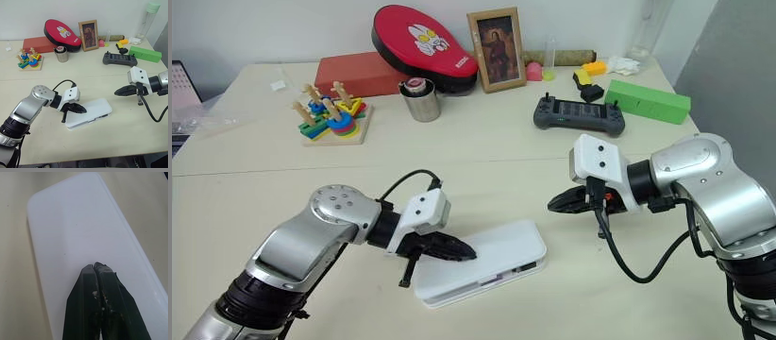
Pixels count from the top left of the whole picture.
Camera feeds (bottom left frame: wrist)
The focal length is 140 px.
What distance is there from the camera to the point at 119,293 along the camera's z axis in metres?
0.064

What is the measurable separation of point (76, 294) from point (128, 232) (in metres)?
0.065

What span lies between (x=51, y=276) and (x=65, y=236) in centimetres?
3.3

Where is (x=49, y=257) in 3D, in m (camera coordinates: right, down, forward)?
(-0.027, 0.001, 0.108)

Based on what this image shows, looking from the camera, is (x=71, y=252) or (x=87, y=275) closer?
(x=87, y=275)

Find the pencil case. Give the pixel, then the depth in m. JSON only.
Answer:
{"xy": [76, 224], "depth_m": 0.114}

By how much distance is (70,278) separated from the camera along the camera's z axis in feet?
0.323

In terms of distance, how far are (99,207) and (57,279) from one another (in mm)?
68

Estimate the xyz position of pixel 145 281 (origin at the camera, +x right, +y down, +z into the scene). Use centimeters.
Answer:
(4.0, 1.6, 8.9)

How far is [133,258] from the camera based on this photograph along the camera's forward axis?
96 millimetres

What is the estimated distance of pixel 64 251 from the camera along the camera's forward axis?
0.107 metres

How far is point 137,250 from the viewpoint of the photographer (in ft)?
0.323

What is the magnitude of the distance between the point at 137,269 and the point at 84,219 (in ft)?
0.186

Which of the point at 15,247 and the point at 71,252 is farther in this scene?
the point at 15,247

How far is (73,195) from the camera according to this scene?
0.406 feet

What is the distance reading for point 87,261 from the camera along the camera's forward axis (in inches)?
4.00

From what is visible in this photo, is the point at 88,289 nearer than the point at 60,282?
Yes

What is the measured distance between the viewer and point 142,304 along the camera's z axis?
0.281 feet
